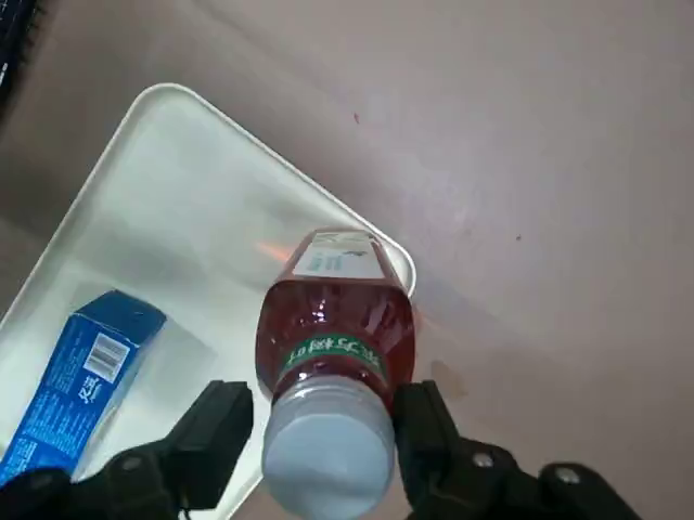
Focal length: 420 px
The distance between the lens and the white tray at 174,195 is 0.341 meters.
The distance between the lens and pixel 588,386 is 0.389 meters.
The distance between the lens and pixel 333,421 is 0.113 meters.
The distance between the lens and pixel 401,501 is 0.415 meters.
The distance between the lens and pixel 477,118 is 0.334 meters.
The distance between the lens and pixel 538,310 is 0.371 meters.
